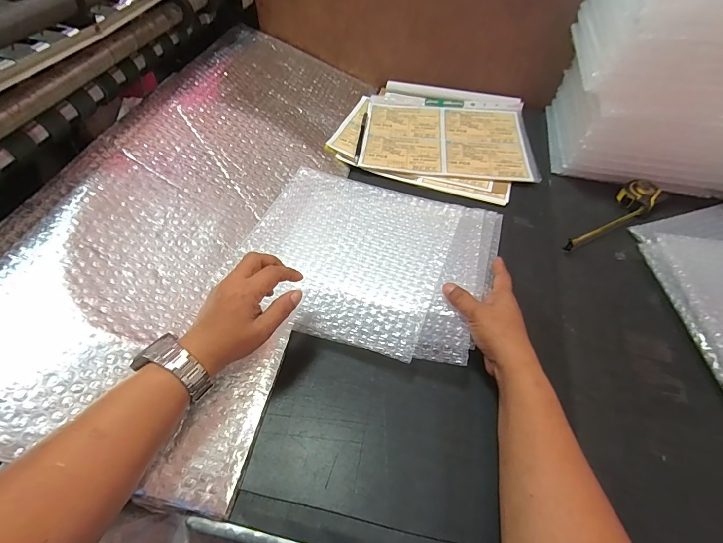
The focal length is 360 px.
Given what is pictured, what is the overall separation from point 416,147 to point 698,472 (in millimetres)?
571

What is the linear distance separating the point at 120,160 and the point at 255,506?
44.3 centimetres

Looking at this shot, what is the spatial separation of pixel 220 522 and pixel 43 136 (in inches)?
19.04

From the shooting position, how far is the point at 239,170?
549mm

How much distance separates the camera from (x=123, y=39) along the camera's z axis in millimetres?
474

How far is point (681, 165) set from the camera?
0.562m

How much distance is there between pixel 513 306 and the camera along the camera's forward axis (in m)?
0.379

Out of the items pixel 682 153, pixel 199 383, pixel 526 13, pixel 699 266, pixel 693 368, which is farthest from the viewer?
pixel 526 13

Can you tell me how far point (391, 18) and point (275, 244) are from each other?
0.546 metres

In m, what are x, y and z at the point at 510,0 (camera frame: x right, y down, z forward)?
(0.267, -0.485, 0.652)

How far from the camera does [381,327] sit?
40.9 centimetres

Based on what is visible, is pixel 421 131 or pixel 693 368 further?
pixel 421 131

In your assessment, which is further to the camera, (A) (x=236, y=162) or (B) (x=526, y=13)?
(B) (x=526, y=13)

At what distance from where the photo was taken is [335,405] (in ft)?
1.273

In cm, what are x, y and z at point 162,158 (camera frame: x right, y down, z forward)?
(-27.7, -15.7, 50.6)

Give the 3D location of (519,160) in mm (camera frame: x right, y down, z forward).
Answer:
(279, -196, 644)

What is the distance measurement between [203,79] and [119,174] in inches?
9.94

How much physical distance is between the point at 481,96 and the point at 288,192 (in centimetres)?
48.8

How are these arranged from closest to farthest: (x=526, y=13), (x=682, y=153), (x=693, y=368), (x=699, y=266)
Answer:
1. (x=693, y=368)
2. (x=699, y=266)
3. (x=682, y=153)
4. (x=526, y=13)

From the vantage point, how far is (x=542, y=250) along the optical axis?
1.732 ft

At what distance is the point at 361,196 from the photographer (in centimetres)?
51.8

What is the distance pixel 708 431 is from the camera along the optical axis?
365mm
